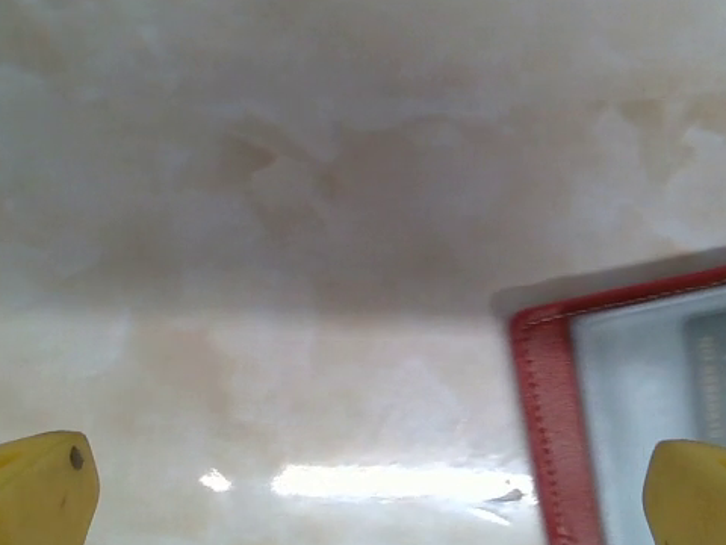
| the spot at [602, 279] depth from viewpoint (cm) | 15 |
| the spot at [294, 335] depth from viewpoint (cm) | 15 |
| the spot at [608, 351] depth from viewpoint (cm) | 15 |
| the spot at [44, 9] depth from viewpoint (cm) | 14 |
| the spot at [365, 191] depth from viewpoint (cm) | 15 |
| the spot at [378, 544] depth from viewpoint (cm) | 16 |
